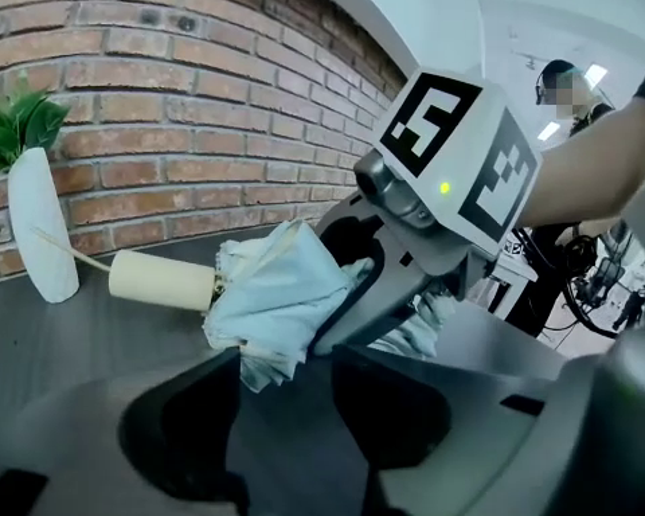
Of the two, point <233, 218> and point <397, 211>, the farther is point <233, 218>.
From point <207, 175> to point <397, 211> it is 16 inches.
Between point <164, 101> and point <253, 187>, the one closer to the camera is point <164, 101>.
